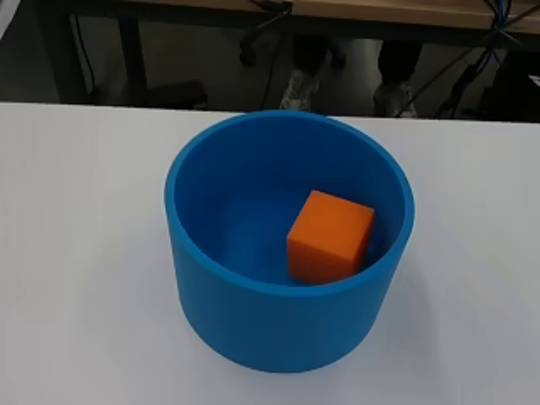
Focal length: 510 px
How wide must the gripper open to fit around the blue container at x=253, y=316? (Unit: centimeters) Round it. 14 centimeters.
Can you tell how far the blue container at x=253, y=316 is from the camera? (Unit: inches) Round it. 12 inches.
